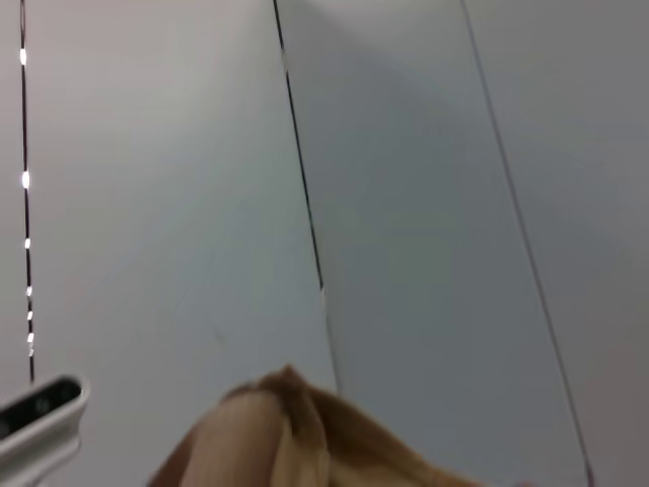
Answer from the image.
The actual distance between the point at column 541, row 352 and the point at column 183, row 367 is close to 45 cm.
The distance from the camera to the point at column 569, row 181 comes out to 55 cm.
The distance from the point at column 478, row 100 to the point at column 465, row 327 is 24 cm.
Measured in 3D, the distance from the point at column 57, row 278 to the point at column 463, row 124 is 52 cm.
Seen from the camera, the point at column 57, row 278 lies at a depth of 77 cm.
The range from the camera to the point at column 478, row 100 is 64 cm.
